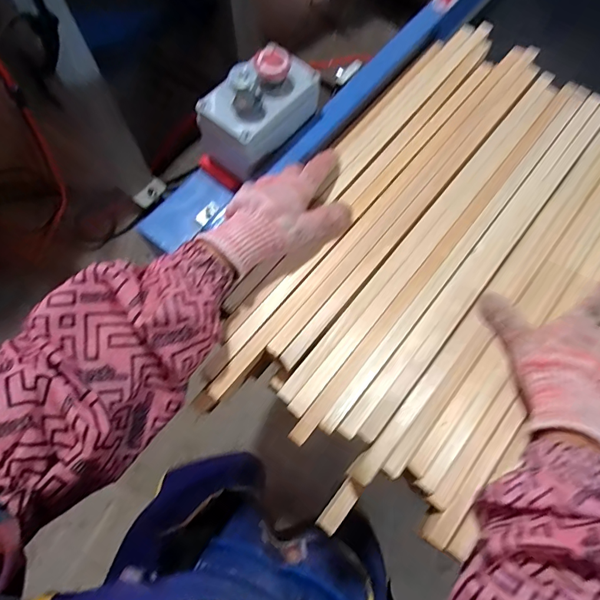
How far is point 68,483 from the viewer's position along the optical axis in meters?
0.262

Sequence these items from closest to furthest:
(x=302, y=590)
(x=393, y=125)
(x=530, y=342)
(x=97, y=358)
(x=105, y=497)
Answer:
(x=97, y=358) < (x=530, y=342) < (x=302, y=590) < (x=393, y=125) < (x=105, y=497)

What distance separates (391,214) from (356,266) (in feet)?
0.236

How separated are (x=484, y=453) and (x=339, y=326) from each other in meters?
0.168

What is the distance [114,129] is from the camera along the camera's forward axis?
1260 millimetres

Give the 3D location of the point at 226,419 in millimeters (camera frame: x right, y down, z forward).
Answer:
(-228, 368, 1272)

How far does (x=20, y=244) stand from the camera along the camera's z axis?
1.363 m

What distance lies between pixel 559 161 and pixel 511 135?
0.060 metres

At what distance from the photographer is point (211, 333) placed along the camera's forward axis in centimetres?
34.9

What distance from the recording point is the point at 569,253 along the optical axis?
0.427 meters

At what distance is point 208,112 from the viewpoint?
442 millimetres

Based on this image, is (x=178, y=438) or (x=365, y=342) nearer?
(x=365, y=342)

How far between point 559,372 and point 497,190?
0.216 meters

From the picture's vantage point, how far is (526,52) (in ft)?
1.702

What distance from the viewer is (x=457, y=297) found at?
0.407 m

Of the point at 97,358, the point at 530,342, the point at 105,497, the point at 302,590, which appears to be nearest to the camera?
the point at 97,358

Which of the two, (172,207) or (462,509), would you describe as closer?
(462,509)

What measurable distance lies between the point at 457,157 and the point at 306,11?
70.87 inches

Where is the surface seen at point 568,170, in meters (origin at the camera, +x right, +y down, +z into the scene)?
(0.302, -0.146, 0.463)

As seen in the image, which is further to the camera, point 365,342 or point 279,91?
point 279,91

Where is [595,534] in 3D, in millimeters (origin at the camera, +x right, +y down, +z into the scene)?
(181, 144, 252)

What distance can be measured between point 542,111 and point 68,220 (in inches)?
56.87

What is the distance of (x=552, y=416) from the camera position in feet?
1.049
